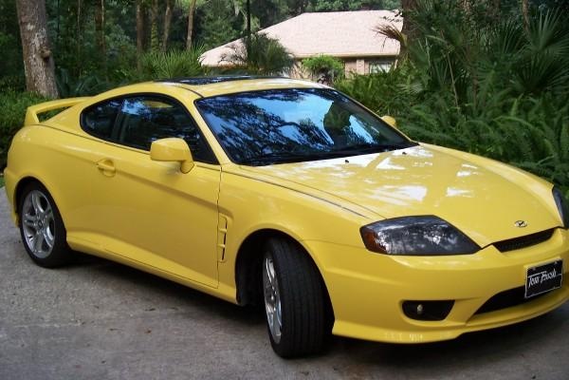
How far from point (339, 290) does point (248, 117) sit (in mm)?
1671

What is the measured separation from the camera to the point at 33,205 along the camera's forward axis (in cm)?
672

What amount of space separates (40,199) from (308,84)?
91.6 inches

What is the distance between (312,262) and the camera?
4453 millimetres

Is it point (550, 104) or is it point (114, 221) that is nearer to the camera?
point (114, 221)

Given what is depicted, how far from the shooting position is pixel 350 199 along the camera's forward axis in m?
4.41

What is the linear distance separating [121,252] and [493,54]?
19.0 ft

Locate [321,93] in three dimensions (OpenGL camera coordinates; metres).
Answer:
(0.27, 0.70, -6.15)

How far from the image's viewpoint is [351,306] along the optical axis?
425 centimetres

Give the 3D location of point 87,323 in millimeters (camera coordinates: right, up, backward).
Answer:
(-1272, -861, -5438)

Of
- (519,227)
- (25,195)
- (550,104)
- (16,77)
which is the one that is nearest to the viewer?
(519,227)

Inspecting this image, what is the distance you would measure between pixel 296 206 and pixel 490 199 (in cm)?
107

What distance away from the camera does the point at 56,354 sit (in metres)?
4.90

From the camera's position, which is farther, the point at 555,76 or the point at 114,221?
the point at 555,76

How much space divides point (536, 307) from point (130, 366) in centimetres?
223

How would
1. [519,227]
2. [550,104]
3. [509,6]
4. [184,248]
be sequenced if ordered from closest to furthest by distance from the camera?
1. [519,227]
2. [184,248]
3. [550,104]
4. [509,6]

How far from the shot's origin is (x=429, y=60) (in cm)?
1047

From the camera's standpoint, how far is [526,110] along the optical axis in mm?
9102

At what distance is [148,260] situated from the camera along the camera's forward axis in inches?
220

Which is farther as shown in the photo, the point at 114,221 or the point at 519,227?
the point at 114,221

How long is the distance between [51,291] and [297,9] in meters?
70.1

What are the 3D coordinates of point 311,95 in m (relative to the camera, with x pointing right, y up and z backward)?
(0.19, 0.67, -6.02)

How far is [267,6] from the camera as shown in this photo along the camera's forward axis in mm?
69562
